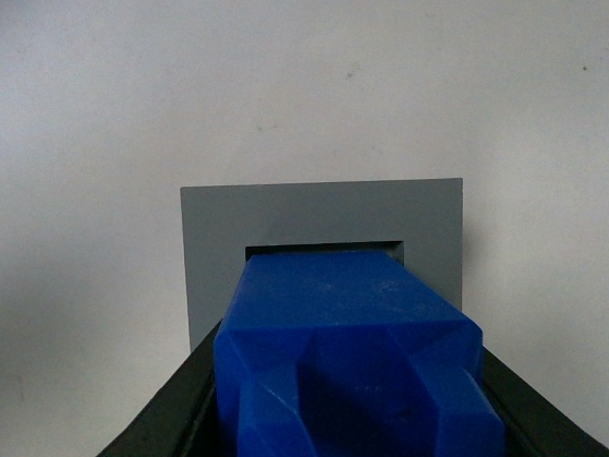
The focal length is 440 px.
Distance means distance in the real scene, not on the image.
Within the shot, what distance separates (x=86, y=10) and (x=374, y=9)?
0.142m

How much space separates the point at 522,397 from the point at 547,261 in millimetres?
184

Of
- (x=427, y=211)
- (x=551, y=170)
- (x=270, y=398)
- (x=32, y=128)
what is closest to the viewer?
(x=270, y=398)

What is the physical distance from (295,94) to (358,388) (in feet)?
0.573

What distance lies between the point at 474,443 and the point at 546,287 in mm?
202

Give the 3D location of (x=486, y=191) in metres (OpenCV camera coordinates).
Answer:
(0.094, -0.019, 0.228)

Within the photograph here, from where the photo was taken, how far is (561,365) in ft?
0.776

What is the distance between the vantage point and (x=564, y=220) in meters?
0.233

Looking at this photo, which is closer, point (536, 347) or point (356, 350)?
point (356, 350)

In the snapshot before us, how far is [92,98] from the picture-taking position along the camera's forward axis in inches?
8.24

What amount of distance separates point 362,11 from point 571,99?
0.118 metres

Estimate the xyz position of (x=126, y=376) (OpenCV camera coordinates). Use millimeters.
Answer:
(-91, 76, 218)

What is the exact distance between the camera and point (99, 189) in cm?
21.2

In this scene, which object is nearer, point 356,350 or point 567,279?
point 356,350

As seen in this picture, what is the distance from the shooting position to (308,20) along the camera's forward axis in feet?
0.711

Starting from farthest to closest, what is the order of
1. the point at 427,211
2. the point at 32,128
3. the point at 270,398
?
the point at 32,128, the point at 427,211, the point at 270,398

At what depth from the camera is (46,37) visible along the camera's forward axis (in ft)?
0.676

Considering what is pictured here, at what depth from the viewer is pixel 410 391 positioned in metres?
0.069

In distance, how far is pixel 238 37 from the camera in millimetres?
214

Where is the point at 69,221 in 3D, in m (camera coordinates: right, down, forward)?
(-0.117, -0.003, 0.211)

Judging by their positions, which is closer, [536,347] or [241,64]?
[241,64]

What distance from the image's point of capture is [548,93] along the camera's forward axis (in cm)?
22.9

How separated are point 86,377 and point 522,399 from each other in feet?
0.691
